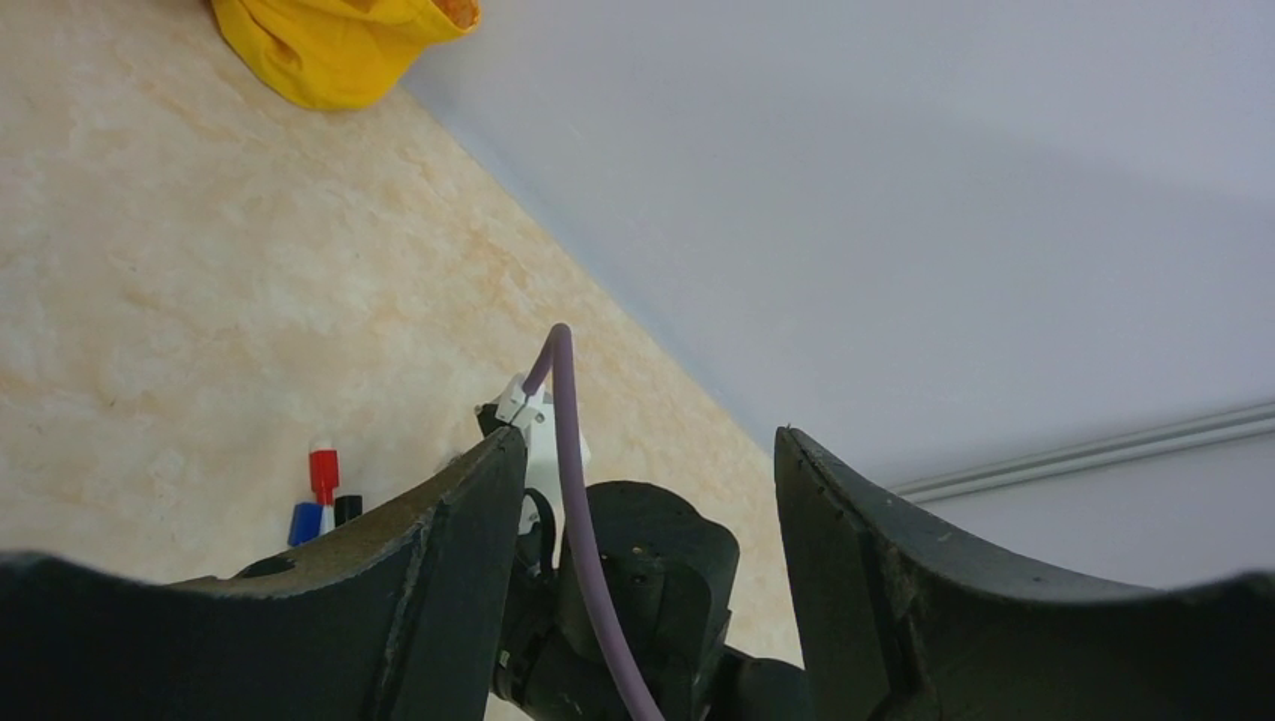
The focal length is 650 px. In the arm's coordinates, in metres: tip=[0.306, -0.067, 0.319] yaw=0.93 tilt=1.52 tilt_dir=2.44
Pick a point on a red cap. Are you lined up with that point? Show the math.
Red cap: pixel (325, 469)
Spot straight below the gripper: (123, 632)
Gap right in the image ≈ 0.064 m
Gap up in the image ≈ 0.106 m
Image right, in the arm's axes = (cos(yaw), sin(yaw)) = (cos(0.93), sin(0.93)) = (0.598, 0.802)
Image up, in the arm's axes = (-sin(yaw), cos(yaw)) = (-0.802, 0.598)
Move = gap right · image right + gap up · image up = 0.064 · (0.598, 0.802) + 0.106 · (-0.802, 0.598) = (-0.047, 0.115) m
Goal = tip + move = (0.306, -0.067) + (-0.047, 0.115) = (0.259, 0.048) m
Length of the move = √((-0.047)² + 0.115²) = 0.124 m
Lined up (within 0.02 m)? 0.124 ≥ 0.02, so no
